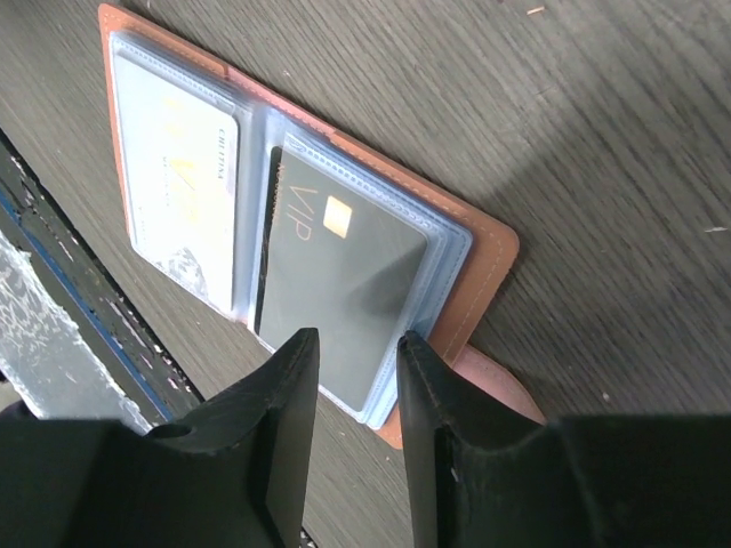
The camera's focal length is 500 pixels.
Prompt: the dark VIP card @ (343, 263) or the point at (276, 341) nearer to camera
Reply in plain English.
Response: Pretty sure it's the dark VIP card @ (343, 263).

Prompt: Is the card holder @ (492, 242) nearer the camera than the white plastic credit card @ (178, 184) is?
Response: Yes

Prompt: the depth at the point at (57, 391)? Reply in plain English.
Response: Its depth is about 526 mm.

Prompt: What is the depth value of the point at (310, 365)? Reply in plain English.
Response: That's 120 mm.

